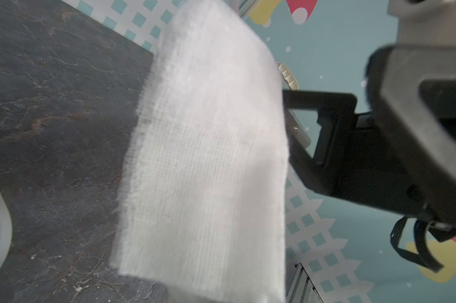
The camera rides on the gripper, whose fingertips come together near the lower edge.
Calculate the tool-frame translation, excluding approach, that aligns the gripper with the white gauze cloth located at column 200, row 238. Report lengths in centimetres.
left: 0.7 / up: 4.0

